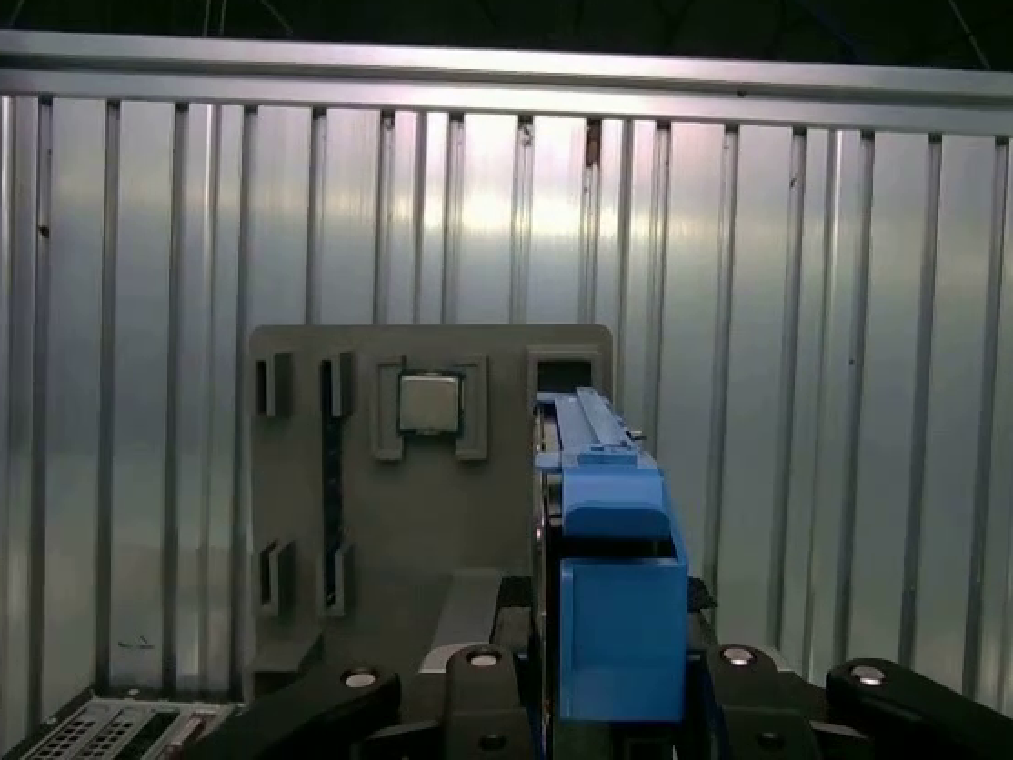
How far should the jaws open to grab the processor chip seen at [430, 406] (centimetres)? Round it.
It measures about 3 centimetres.

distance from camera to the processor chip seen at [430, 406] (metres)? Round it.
Approximately 0.40 metres.

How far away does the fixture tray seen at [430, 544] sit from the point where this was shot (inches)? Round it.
About 16 inches from the camera.

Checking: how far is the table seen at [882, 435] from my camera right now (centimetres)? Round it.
Maybe 43 centimetres.

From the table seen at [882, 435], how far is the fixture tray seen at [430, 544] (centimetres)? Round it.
It comes to 27 centimetres.

